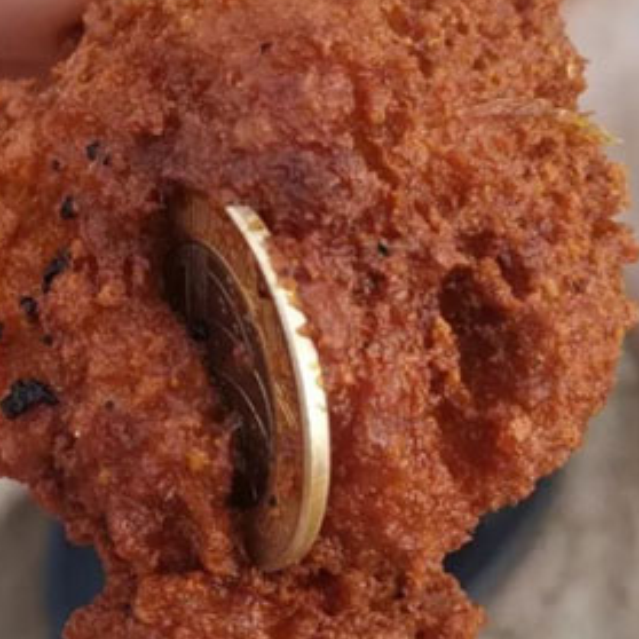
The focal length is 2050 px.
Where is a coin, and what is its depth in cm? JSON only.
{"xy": [257, 372], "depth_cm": 13.2}
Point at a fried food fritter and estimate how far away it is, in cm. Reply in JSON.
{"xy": [374, 243], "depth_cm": 13.4}
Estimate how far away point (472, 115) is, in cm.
13.7
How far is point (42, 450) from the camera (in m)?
0.140
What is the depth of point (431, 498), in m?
0.136
